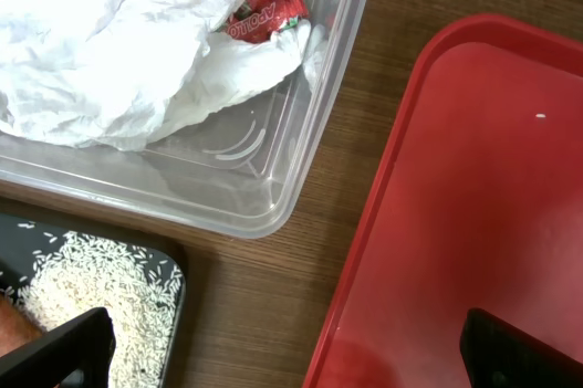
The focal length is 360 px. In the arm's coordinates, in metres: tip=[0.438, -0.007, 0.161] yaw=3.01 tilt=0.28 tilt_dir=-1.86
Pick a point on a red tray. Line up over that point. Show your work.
Red tray: at (502, 224)
Where the gripper would land: (278, 206)
Gap right in the image ~ 0.170 m
Gap up in the image ~ -0.014 m
Image right, in the arm's axes = (cos(yaw), sin(yaw)) = (cos(3.01), sin(3.01)) = (-0.991, 0.131)
Image up, in the arm's axes = (-sin(yaw), cos(yaw)) = (-0.131, -0.991)
Move = gap right * image right + gap up * image up = 0.170 * (-0.991, 0.131) + (-0.014) * (-0.131, -0.991) = (-0.167, 0.036) m
Target = tip + move = (0.438, -0.007) + (-0.167, 0.036) = (0.271, 0.029) m
Length of the move = sqrt((-0.167)**2 + 0.036**2) = 0.171 m
Lined up already (within 0.02 m)? 0.171 >= 0.02, so no
